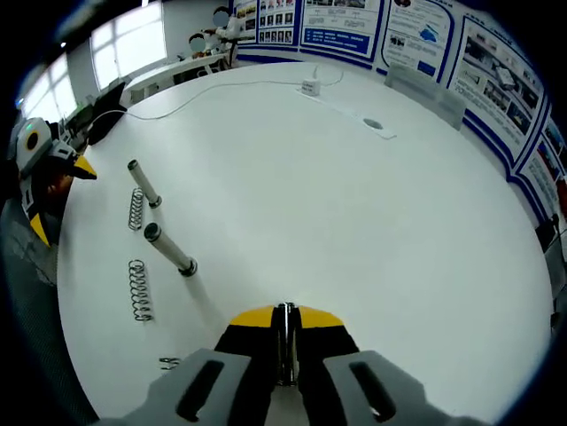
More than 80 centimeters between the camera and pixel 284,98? no
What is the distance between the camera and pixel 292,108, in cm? 31.0 centimeters
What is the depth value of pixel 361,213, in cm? 17.7 centimeters
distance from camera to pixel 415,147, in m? 0.277 meters
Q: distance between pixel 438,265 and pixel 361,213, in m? 0.108 meters
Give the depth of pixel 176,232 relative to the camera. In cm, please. 15.4 centimeters
